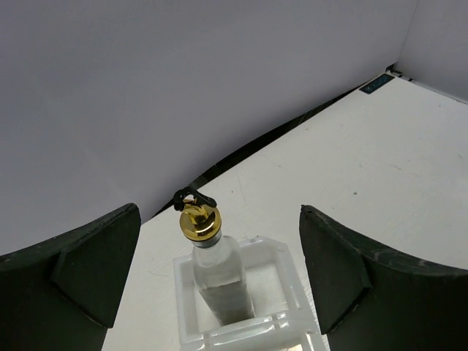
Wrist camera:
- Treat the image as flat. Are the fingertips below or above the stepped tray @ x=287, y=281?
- Above
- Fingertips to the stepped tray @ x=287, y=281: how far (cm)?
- Around 31.9cm
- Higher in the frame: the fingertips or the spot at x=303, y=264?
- The fingertips
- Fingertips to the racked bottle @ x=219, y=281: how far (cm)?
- Around 18.1cm
